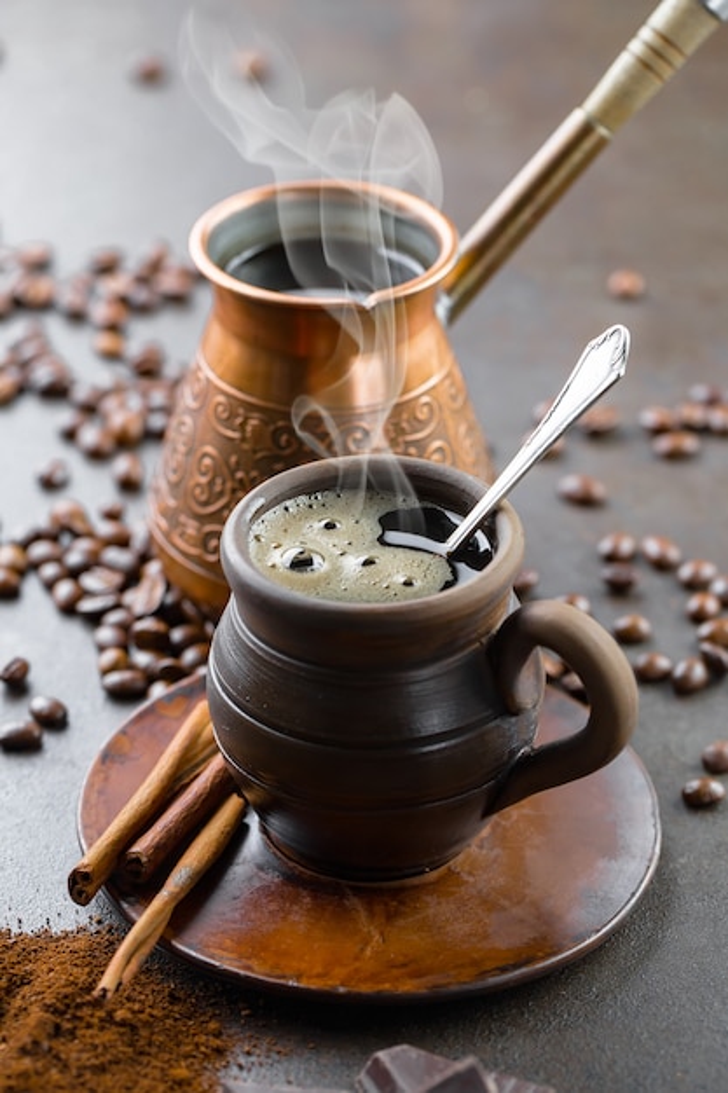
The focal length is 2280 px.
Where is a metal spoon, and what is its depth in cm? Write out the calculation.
Location: (554, 421)
Edges: (446, 556), (627, 330)
Apparent size = √((627 − 446)² + (556 − 330)²) = 290 px
True size ≈ 7.1 cm
Distance = focal length × true size / apparent size = 2280 × 7.1 / 290 = 55.8 cm
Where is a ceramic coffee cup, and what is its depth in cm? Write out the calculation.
Location: (397, 694)
Edges: (208, 669), (631, 725)
Apparent size = √((631 − 208)² + (725 − 669)²) = 427 px
True size ≈ 10.3 cm
Distance = focal length × true size / apparent size = 2280 × 10.3 / 427 = 55.0 cm
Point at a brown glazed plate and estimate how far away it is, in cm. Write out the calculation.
Location: (414, 922)
Edges: (110, 886), (645, 886)
Apparent size = 645 − 110 = 535 px
True size ≈ 13.5 cm
Distance = focal length × true size / apparent size = 2280 × 13.5 / 535 = 57.5 cm
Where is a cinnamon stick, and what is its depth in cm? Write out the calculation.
Location: (171, 896)
Edges: (100, 996), (241, 798)
Apparent size = √((241 − 100)² + (996 − 798)²) = 243 px
True size ≈ 6.1 cm
Distance = focal length × true size / apparent size = 2280 × 6.1 / 243 = 57.2 cm
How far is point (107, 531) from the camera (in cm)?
75.2
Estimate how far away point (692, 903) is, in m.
0.608
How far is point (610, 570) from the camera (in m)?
0.740
